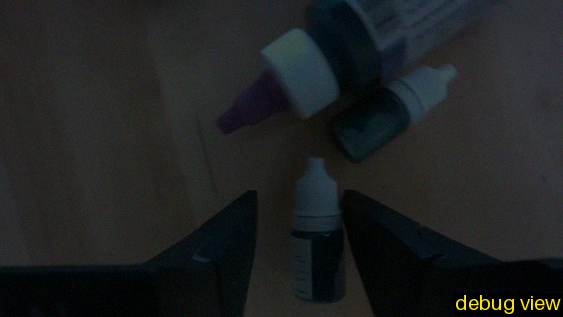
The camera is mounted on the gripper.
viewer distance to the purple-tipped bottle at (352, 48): 3.2 inches.
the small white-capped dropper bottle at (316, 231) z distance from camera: 3.6 inches.
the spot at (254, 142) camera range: 4.4 inches.
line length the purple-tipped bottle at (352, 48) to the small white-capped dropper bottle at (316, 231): 2.2 inches.
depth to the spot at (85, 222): 4.5 inches.
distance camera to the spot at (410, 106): 3.7 inches.
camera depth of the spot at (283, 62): 3.3 inches.
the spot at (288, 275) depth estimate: 4.3 inches.
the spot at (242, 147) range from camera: 4.4 inches.
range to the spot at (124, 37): 4.6 inches.
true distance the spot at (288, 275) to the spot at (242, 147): 2.0 inches.
